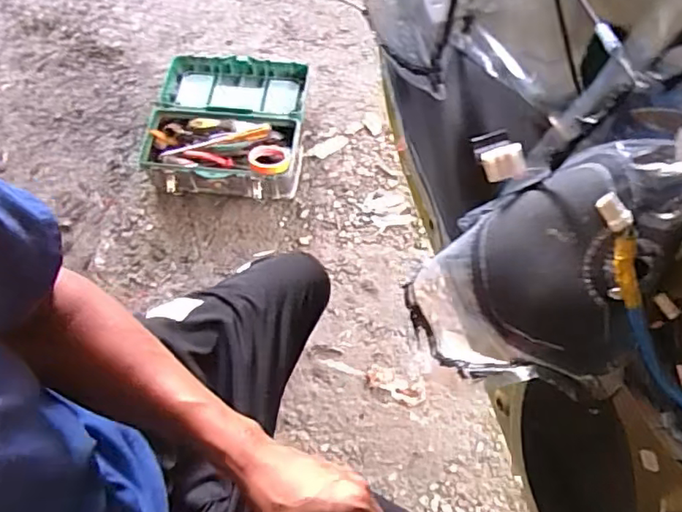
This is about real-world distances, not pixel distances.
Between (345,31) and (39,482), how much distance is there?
5.424 feet

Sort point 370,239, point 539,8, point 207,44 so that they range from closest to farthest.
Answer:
point 539,8 < point 370,239 < point 207,44

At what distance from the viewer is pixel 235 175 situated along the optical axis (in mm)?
1370

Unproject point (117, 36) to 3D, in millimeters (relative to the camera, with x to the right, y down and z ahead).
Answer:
(-693, -680, 1808)

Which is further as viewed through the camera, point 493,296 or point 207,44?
point 207,44

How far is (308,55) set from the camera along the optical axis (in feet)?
5.63

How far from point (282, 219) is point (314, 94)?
42.5 centimetres

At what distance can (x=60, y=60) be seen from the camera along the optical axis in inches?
69.01

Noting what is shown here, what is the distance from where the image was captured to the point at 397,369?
1216mm

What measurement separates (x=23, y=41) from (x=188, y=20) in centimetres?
50.2

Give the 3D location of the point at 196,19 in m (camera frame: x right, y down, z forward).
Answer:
(-0.453, -0.746, 1.825)

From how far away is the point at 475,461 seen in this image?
111.6 cm

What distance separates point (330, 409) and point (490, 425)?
1.073ft

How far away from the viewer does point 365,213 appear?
1420 millimetres

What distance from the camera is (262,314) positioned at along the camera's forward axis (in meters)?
0.73

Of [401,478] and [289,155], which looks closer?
[401,478]

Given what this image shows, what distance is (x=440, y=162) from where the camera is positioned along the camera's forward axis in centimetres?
76.0

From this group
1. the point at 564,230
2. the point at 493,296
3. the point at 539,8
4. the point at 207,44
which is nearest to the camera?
the point at 564,230

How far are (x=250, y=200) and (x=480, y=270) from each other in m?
1.05

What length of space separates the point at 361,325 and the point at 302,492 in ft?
2.75

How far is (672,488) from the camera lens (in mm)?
387

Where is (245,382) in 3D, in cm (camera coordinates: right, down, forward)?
(-11.0, 14.7, 66.8)

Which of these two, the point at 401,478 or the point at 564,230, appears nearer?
the point at 564,230
